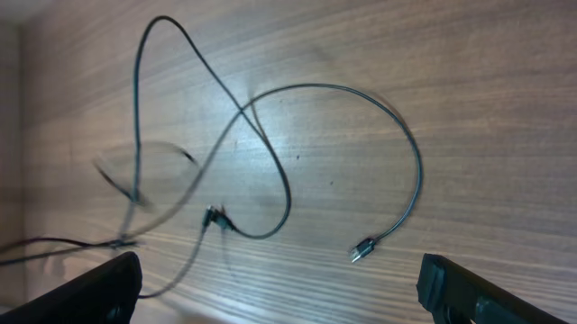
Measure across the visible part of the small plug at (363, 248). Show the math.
True size ≈ 3.6 cm
Edge pixels: (351, 258), (375, 240)
Size in the image = √((375 - 351)² + (258 - 240)²) = 30 px
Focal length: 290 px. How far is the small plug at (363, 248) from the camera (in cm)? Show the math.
Distance = focal length × true size / size in the image = 290 × 3.6 / 30 = 34.8 cm
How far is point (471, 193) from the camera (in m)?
0.280
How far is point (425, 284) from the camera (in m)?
0.094
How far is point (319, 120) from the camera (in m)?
0.356
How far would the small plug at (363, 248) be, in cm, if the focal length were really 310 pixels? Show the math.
Distance = focal length × true size / size in the image = 310 × 3.6 / 30 = 37.2 cm
